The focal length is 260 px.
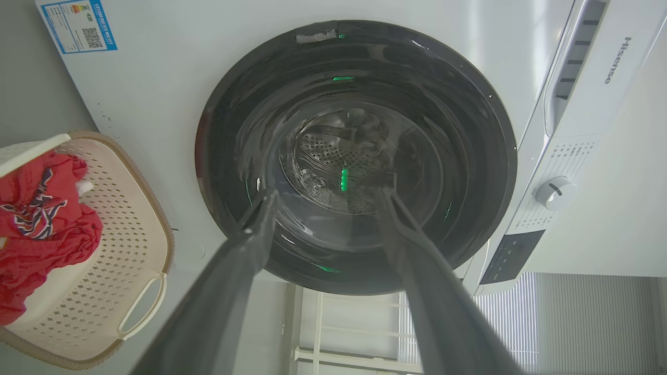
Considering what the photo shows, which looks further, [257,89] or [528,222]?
[528,222]

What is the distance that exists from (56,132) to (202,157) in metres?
0.262

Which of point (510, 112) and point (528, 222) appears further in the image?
point (528, 222)

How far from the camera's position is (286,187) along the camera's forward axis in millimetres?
505

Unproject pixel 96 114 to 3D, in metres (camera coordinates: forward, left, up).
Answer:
(0.442, 0.427, 0.118)

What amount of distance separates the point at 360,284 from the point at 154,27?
558mm

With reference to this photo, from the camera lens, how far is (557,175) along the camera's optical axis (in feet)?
1.329

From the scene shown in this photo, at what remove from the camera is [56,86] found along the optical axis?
15.92 inches

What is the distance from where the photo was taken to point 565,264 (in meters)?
0.585

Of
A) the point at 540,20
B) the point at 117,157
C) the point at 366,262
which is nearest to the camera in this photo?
the point at 540,20

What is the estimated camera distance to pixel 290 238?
1.670ft

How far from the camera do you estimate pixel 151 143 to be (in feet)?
1.495

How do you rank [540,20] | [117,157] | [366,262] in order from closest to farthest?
[540,20] < [117,157] < [366,262]

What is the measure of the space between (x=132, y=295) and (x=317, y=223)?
35.6cm

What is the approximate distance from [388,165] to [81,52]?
0.539 meters

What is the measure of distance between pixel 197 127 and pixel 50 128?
9.75 inches

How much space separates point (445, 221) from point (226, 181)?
0.381m

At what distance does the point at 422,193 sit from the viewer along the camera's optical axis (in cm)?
45.1

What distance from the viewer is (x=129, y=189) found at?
1.405 feet

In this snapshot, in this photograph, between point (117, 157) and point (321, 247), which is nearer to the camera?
point (117, 157)

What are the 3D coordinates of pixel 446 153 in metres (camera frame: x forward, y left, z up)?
(0.384, -0.173, 0.040)

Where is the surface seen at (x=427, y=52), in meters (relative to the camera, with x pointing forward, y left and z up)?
(0.299, -0.113, 0.152)

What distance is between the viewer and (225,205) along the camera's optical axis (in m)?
0.459
